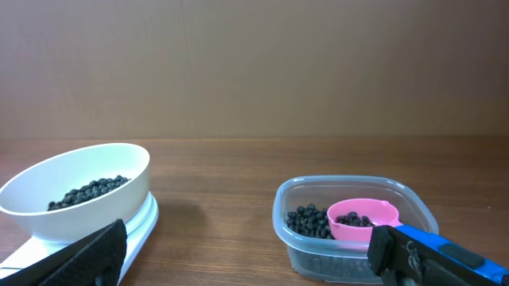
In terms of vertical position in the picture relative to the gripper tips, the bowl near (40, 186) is further up.
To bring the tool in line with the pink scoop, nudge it right.
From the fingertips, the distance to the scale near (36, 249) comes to 35.8 centimetres.
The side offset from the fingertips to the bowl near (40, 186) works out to 28.9 centimetres left.
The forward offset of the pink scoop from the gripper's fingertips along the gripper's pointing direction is 17.2 centimetres.
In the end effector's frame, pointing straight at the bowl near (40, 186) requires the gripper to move down.
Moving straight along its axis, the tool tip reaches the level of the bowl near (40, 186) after 21.7 centimetres.
